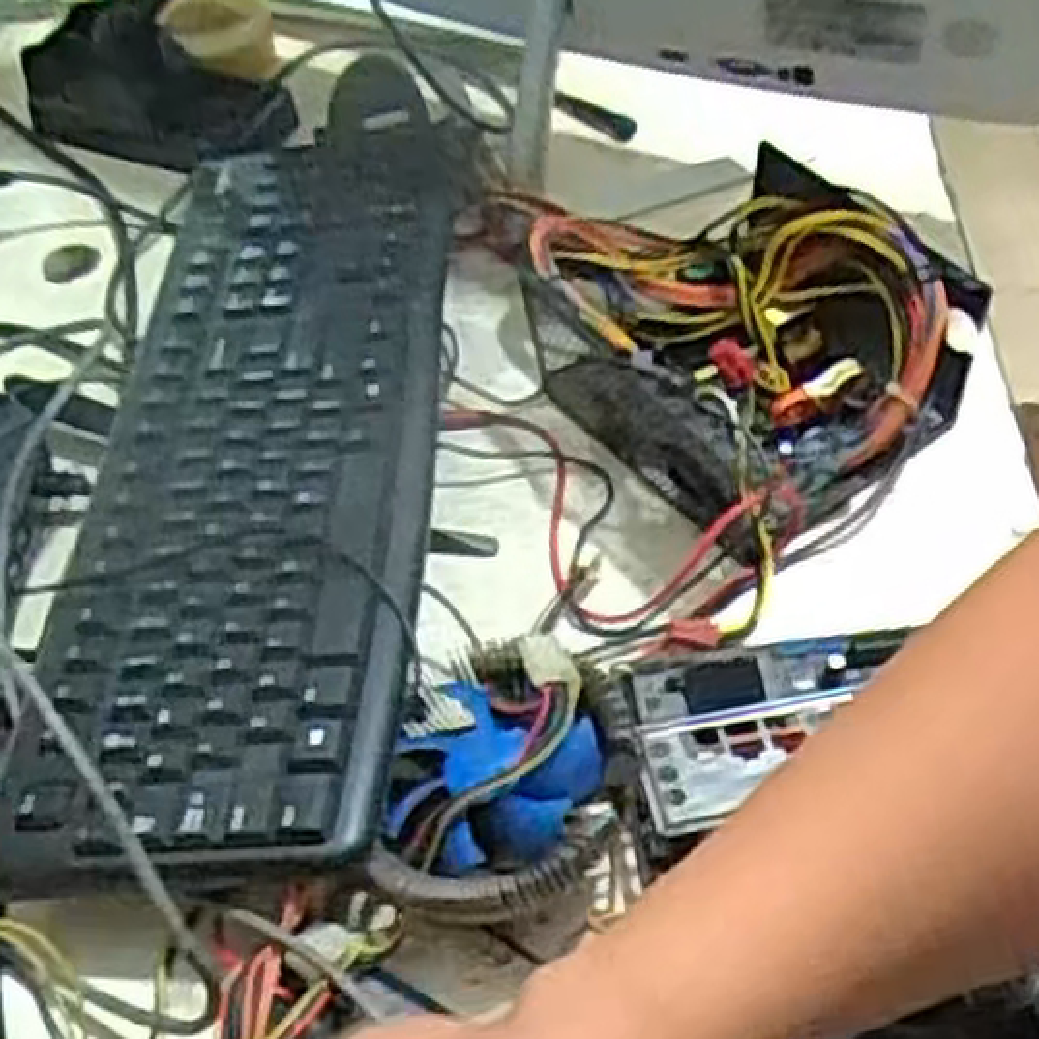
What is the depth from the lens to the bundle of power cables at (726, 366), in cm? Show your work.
Edges: (457, 229), (969, 363)
Actual span across the line of sight ≈ 24.7 cm
Span in pixels = √((969 - 457)² + (363 - 229)²) = 529 px
Focal length ≈ 1480 px
Depth = focal length · actual span / span in pixels = 1480 · 24.7 / 529 = 69.1 cm
